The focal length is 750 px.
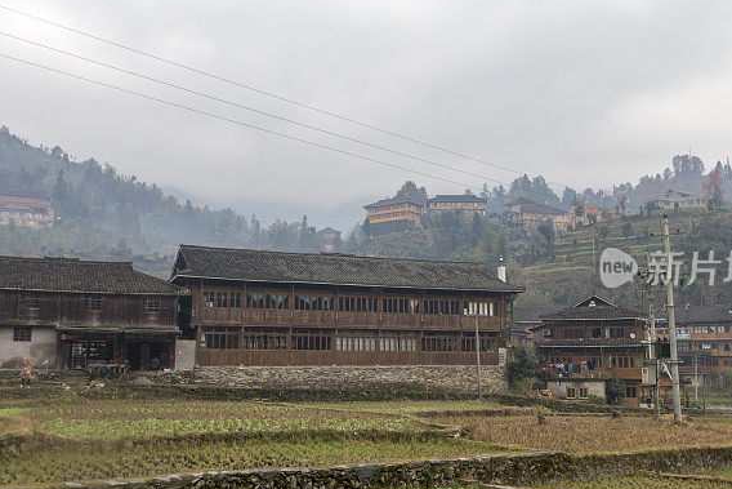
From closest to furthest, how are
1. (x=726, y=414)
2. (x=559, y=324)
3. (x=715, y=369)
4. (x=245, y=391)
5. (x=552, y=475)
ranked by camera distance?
1. (x=552, y=475)
2. (x=245, y=391)
3. (x=726, y=414)
4. (x=559, y=324)
5. (x=715, y=369)

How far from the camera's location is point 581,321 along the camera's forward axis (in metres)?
59.9

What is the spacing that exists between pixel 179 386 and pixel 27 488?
2473 centimetres

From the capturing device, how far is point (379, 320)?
5126cm

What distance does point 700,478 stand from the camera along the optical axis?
19.4 m

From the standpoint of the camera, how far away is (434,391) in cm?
4696

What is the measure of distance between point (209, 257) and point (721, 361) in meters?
53.9

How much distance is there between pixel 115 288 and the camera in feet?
148

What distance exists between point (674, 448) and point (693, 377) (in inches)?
2116

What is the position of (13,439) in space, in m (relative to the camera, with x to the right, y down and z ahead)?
(-8.66, 4.79, 18.44)

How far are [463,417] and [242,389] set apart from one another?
38.1 feet

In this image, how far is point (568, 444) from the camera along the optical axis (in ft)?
74.7

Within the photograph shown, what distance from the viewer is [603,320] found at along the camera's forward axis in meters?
59.0

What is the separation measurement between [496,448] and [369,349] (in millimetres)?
30051

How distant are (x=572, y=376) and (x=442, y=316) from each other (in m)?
12.4

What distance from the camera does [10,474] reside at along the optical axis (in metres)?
15.5

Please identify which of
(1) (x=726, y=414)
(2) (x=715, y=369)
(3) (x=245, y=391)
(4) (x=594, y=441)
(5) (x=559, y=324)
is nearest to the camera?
(4) (x=594, y=441)

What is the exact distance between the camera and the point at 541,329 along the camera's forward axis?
223 ft

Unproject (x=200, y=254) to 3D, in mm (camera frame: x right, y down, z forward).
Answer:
(-10655, 690, 48589)

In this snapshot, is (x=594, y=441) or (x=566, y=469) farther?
(x=594, y=441)

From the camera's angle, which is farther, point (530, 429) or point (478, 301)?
point (478, 301)

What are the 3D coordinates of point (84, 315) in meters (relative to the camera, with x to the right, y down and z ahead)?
(-16.57, 4.19, 44.35)

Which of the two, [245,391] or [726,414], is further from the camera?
[726,414]
